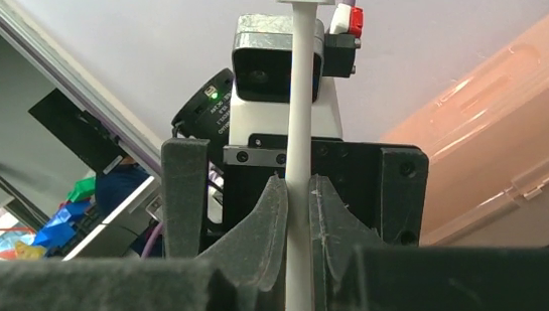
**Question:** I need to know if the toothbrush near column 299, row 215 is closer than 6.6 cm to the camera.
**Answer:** No.

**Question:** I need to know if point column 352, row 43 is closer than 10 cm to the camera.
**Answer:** No.

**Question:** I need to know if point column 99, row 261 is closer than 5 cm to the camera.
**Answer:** Yes.

